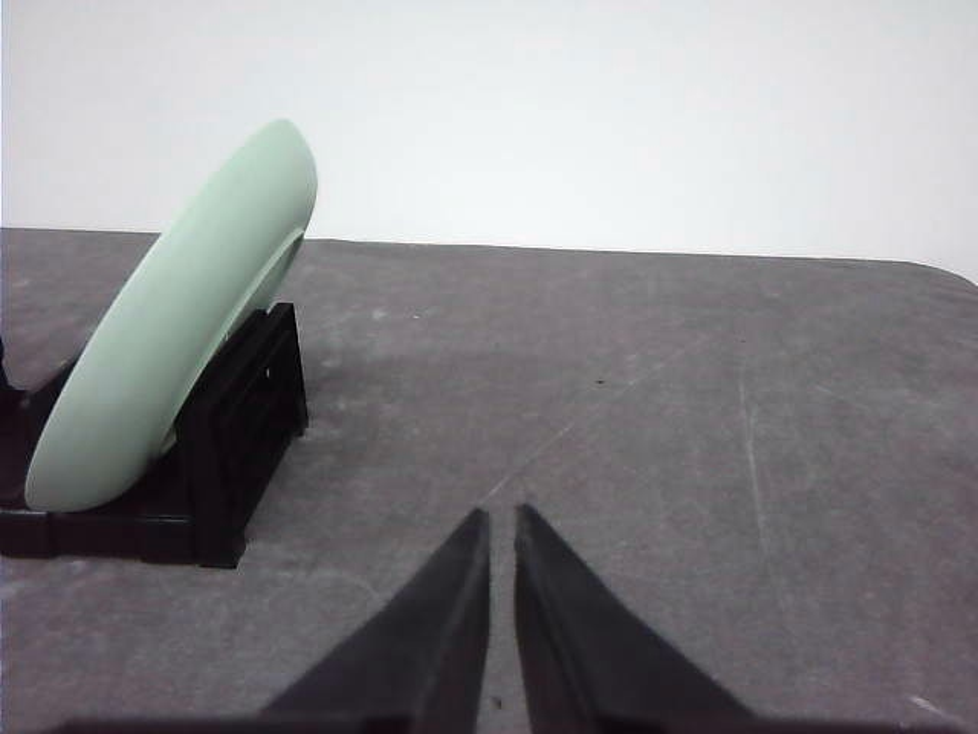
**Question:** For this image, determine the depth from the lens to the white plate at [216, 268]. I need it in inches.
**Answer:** 9.3 in or so.

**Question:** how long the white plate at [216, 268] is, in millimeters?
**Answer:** 172 mm end to end.

